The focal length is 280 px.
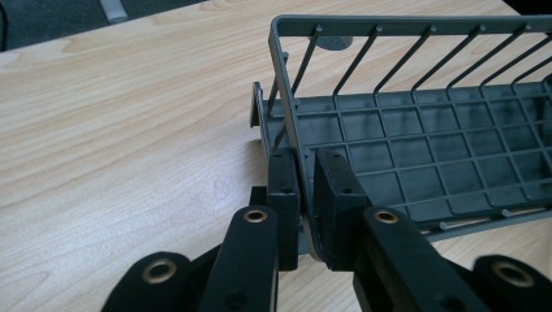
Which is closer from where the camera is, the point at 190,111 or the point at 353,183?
the point at 353,183

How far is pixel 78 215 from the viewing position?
0.174 meters

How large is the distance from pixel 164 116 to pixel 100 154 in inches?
1.98

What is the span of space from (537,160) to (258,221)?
25.3 cm

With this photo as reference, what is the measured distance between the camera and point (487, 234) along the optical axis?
20.8 centimetres

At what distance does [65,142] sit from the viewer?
0.633 feet

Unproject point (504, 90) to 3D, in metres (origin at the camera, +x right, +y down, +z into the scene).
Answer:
(0.188, -0.054, 0.231)

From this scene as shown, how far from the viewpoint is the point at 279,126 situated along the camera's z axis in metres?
0.193

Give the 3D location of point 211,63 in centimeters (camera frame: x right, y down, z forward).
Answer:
(-5.5, -8.0, 24.2)

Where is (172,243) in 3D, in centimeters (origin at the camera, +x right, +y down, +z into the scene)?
(-6.4, 5.4, 17.5)

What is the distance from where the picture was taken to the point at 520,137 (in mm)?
222

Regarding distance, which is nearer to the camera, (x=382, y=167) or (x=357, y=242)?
(x=357, y=242)

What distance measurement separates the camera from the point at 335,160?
0.332 ft

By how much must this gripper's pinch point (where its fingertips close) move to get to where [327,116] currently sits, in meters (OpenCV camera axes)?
(0.027, -0.036, 0.091)

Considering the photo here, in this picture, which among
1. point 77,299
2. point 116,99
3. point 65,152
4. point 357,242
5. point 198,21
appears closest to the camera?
point 357,242

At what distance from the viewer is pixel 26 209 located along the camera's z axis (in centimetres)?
17.1

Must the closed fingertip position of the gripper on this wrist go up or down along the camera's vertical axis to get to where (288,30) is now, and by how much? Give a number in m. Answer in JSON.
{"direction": "up", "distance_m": 0.068}

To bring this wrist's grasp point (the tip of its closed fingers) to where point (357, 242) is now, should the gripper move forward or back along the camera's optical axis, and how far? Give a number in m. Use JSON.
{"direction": "back", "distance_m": 0.036}

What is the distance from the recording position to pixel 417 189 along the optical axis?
0.198 metres

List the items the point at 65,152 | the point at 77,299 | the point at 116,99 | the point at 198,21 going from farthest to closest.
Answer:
the point at 198,21, the point at 116,99, the point at 65,152, the point at 77,299

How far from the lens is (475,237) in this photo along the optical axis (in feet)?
0.676

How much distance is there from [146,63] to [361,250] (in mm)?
228

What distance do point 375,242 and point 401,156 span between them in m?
0.157

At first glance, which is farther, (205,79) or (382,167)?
(205,79)

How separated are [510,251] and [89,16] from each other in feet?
4.491

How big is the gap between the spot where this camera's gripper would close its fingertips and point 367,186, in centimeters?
9.5

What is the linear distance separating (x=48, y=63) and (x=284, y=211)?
24.4 cm
